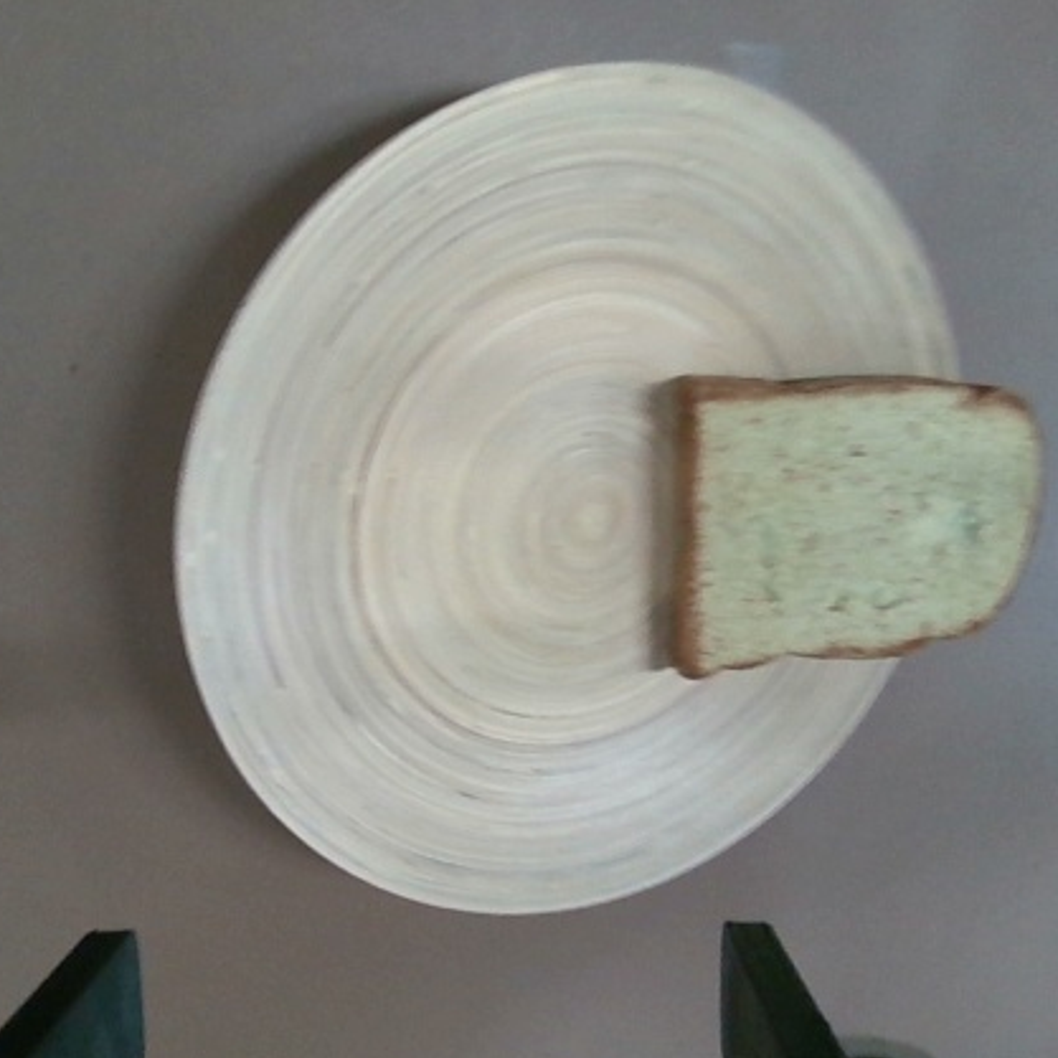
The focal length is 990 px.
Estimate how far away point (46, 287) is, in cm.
28.5
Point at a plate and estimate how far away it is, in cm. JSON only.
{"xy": [417, 536], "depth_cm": 34.5}
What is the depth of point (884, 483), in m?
0.374
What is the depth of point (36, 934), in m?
0.345
